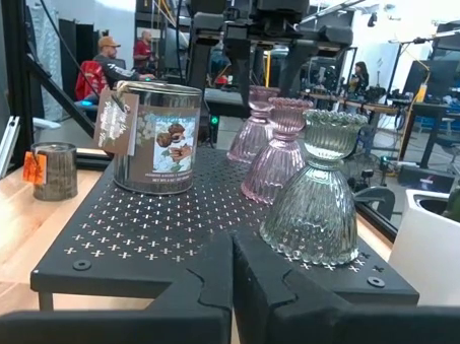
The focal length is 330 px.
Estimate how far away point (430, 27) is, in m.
3.964
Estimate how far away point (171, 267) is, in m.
0.192
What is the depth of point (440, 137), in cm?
413.5
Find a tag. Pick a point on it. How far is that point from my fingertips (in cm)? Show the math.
Where the fingertips would meet: at (231, 241), depth ≈ 10.9 cm
Tag: at (34, 161), depth ≈ 54.7 cm
Forward = object depth - fingertip depth = 54.7 - 10.9 = 43.8 cm
Right of the fingertips ≈ -28.6 cm
Down from the fingertips ≈ -5.8 cm
Distance = √(forward² + right² + down²) = √(43.8² + (-28.6)² + (-5.8)²) = 52.6 cm
